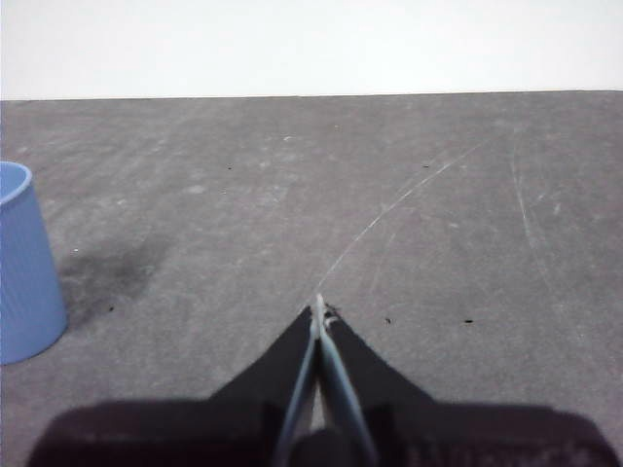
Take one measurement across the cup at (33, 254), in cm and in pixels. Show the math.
True size ≈ 10.8 cm
Opposite edges: (33, 186), (33, 355)
Size in pixels = 355 − 186 = 169 px
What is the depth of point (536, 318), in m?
0.292
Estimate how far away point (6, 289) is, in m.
0.247
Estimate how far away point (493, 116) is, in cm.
61.7
